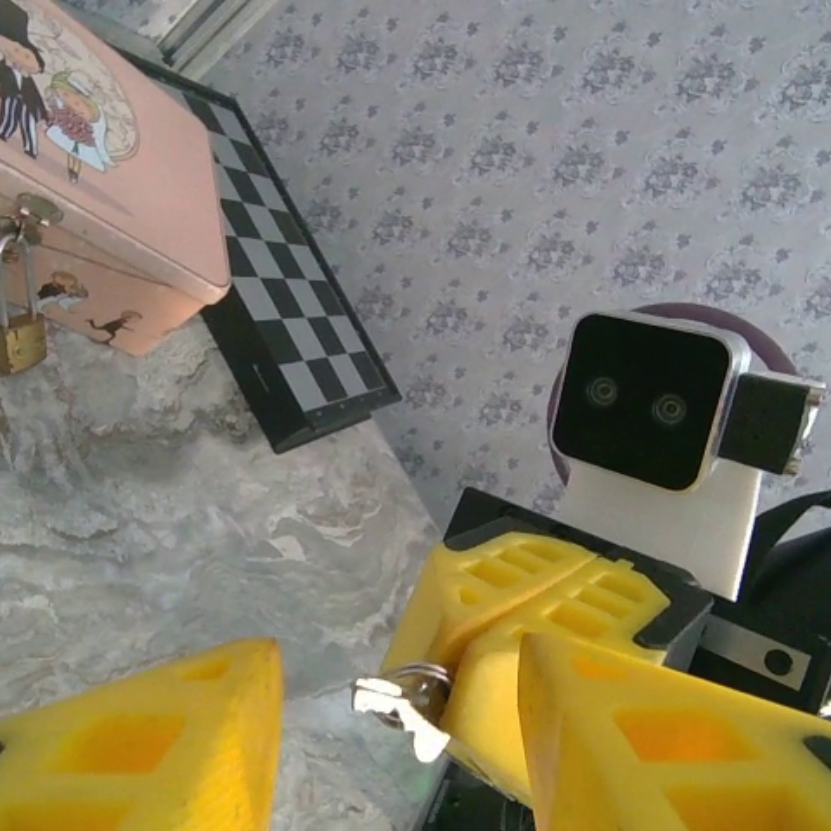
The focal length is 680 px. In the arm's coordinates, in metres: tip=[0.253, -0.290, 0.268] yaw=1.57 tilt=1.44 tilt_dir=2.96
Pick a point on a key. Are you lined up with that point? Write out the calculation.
Key: at (402, 707)
Where the gripper would land if lowered vertically: left of the picture
Error right in the picture ≈ 0.018 m
Error up in the picture ≈ 0.007 m
Picture right, in the arm's axes = (cos(yaw), sin(yaw)) = (cos(1.57), sin(1.57)) = (0.001, 1.000)
Picture up, in the arm's axes = (-sin(yaw), cos(yaw)) = (-1.000, 0.001)
Move = error right × picture right + error up × picture up = 0.018 × (0.001, 1.000) + 0.007 × (-1.000, 0.001) = (-0.007, 0.018) m
Target = tip + move = (0.253, -0.290) + (-0.007, 0.018) = (0.246, -0.272) m
Length of the move = √((-0.007)² + 0.018²) = 0.019 m
Lined up (within 0.02 m)? 0.019 < 0.02, so yes
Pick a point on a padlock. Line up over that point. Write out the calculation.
Padlock: at (18, 341)
Where the gripper would land if lowered vertically: left of the picture
Error right in the picture ≈ -0.042 m, ignoring height (the point only appears right of the landing spot because of the viewpoint)
Error up in the picture ≈ 0.255 m
Picture right, in the arm's axes = (cos(yaw), sin(yaw)) = (cos(1.57), sin(1.57)) = (0.001, 1.000)
Picture up, in the arm's axes = (-sin(yaw), cos(yaw)) = (-1.000, 0.001)
Move = error right × picture right + error up × picture up = -0.042 × (0.001, 1.000) + 0.255 × (-1.000, 0.001) = (-0.255, -0.042) m
Target = tip + move = (0.253, -0.290) + (-0.255, -0.042) = (-0.002, -0.332) m
Length of the move = √((-0.255)² + (-0.042)²) = 0.258 m
Lined up to begin with (within 0.02 m)? 0.258 ≥ 0.02, so no
